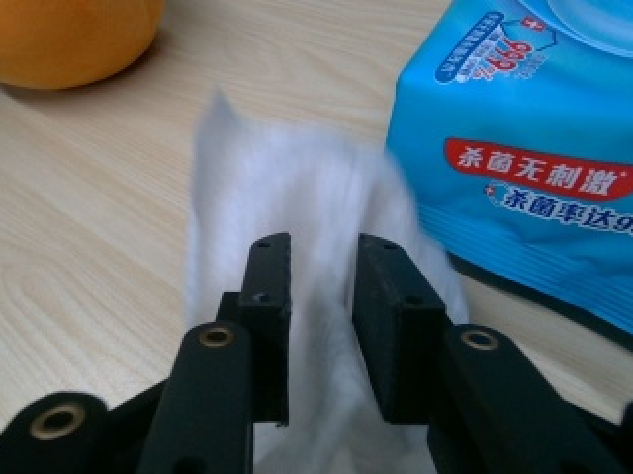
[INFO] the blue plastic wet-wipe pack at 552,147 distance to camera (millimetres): 118
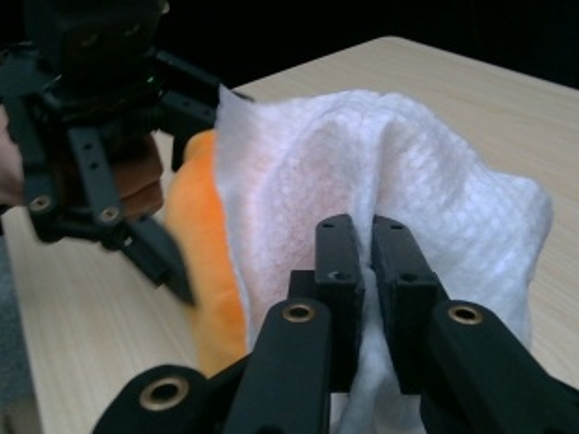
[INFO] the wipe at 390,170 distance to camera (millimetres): 123
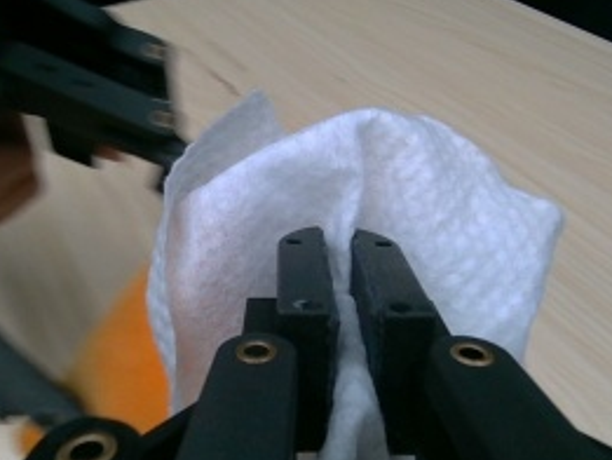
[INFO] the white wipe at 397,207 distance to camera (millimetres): 128
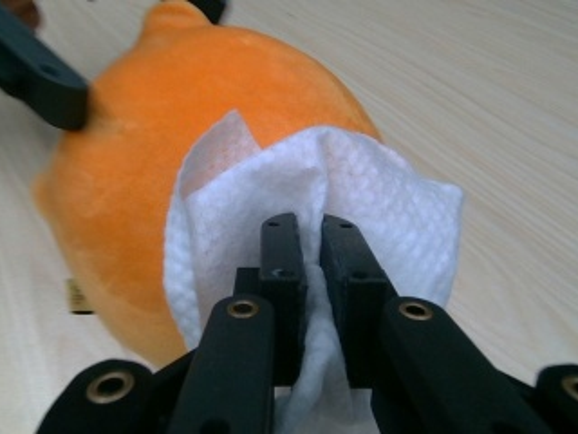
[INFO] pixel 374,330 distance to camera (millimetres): 76
